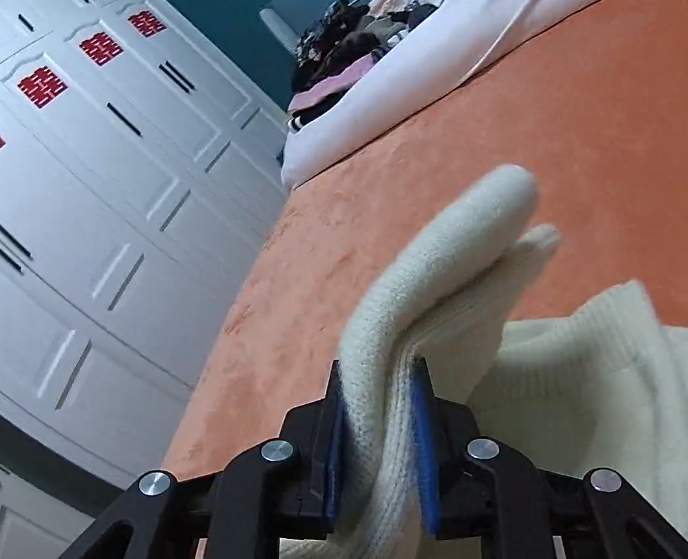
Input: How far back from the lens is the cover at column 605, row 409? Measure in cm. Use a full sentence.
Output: Relative to the camera, the cover at column 605, row 409 sits at a depth of 21 centimetres.
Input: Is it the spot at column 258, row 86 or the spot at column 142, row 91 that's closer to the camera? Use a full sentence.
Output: Weighing the spot at column 258, row 86 against the spot at column 142, row 91 for camera distance, the nearer is the spot at column 142, row 91.
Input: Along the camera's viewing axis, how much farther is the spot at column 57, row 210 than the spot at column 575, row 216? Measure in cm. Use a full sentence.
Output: Compared with the spot at column 575, row 216, the spot at column 57, row 210 is farther from the lens by 81 centimetres.
